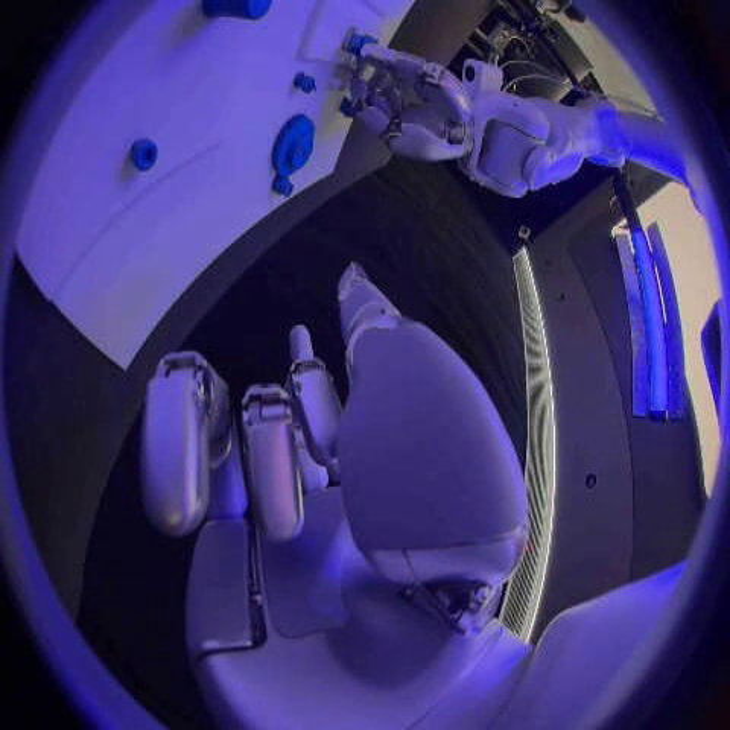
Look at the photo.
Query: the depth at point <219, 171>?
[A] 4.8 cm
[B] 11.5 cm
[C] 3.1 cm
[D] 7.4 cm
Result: [B]
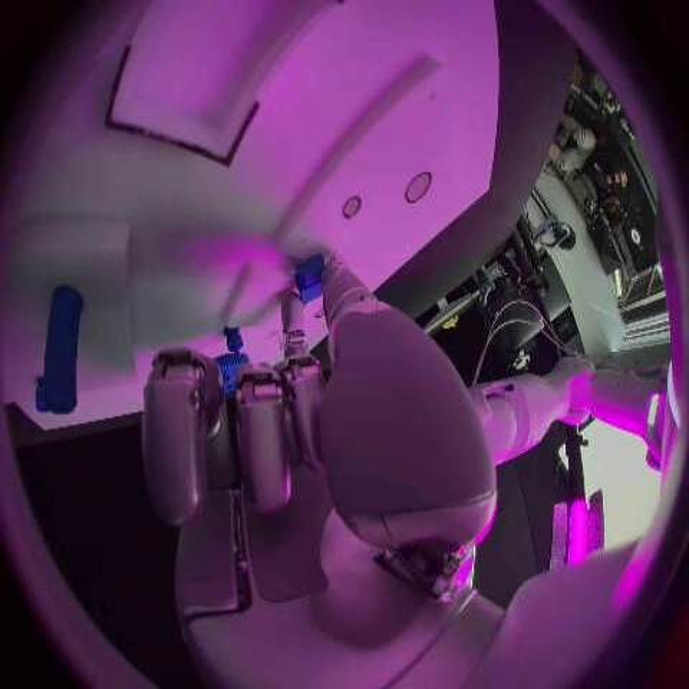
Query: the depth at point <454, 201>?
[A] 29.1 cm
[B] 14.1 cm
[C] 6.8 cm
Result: [B]
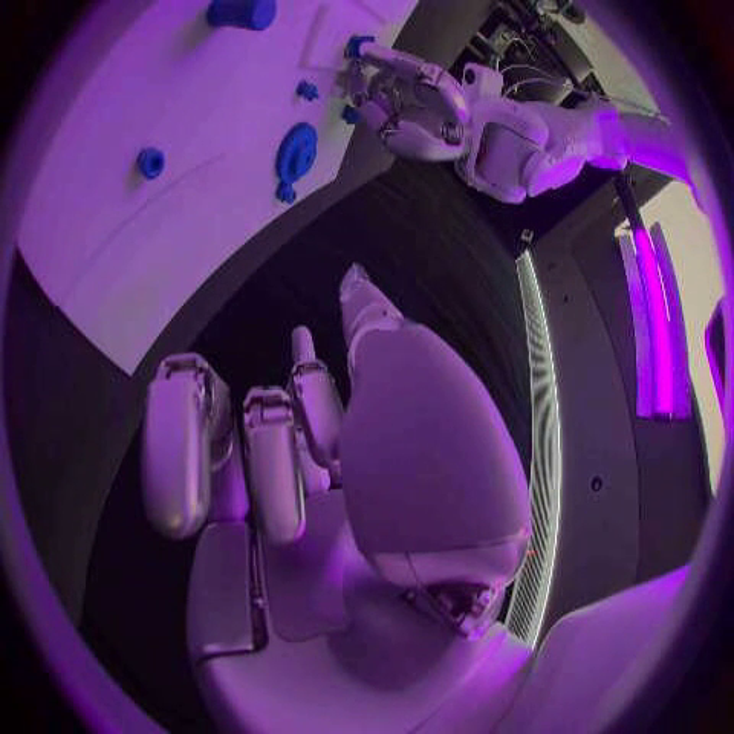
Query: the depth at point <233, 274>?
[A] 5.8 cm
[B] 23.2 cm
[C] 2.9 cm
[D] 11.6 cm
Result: [B]
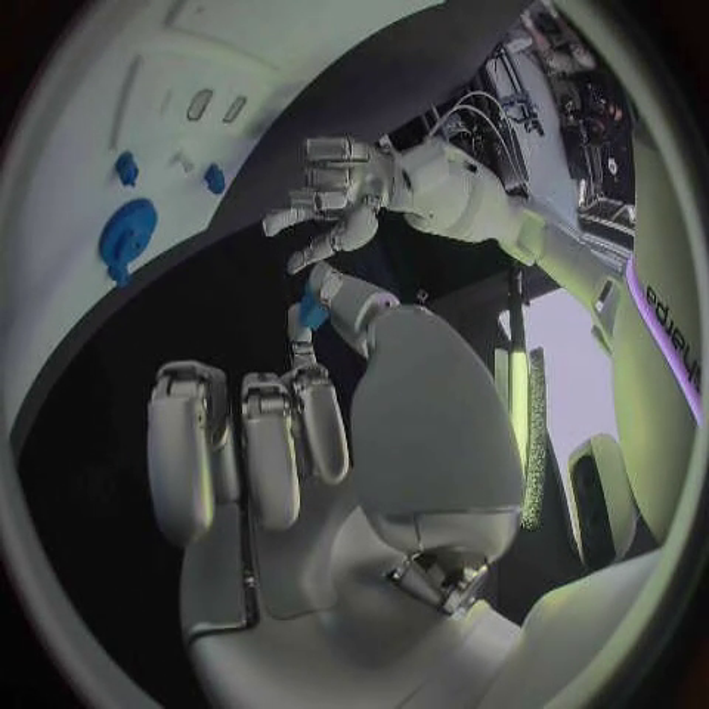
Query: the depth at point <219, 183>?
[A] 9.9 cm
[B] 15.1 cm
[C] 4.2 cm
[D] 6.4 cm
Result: [B]
